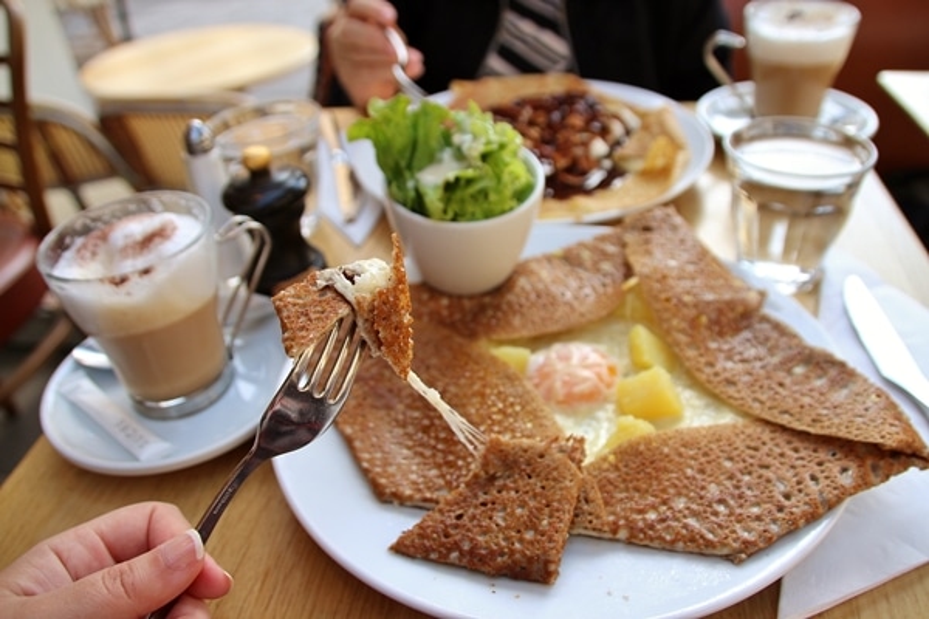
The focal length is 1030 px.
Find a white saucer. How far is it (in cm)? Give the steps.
Location: (183, 430)
Edges: (53, 446), (279, 381)
Apparent size = sqrt((279 - 53)**2 + (446 - 381)**2) = 235 px
True size ~ 11.5 cm
Distance from the camera = focal length * true size / apparent size = 1030 * 11.5 / 235 = 50.4 cm
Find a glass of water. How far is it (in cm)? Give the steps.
Location: (791, 195)
Edges: (774, 287), (809, 119)
Apparent size = sqrt((809 - 774)**2 + (287 - 119)**2) = 172 px
True size ~ 9.4 cm
Distance from the camera = focal length * true size / apparent size = 1030 * 9.4 / 172 = 56.3 cm
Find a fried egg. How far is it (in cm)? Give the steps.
Location: (596, 379)
Edges: (494, 348), (736, 420)
Apparent size = sqrt((736 - 494)**2 + (420 - 348)**2) = 252 px
True size ~ 12.1 cm
Distance from the camera = focal length * true size / apparent size = 1030 * 12.1 / 252 = 49.5 cm
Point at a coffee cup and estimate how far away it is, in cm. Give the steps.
Location: (155, 293)
Edges: (106, 206), (211, 401)
Apparent size = sqrt((211 - 106)**2 + (401 - 206)**2) = 221 px
True size ~ 10.6 cm
Distance from the camera = focal length * true size / apparent size = 1030 * 10.6 / 221 = 49.4 cm
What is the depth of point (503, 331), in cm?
52.8
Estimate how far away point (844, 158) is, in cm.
56.7
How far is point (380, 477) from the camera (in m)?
0.451
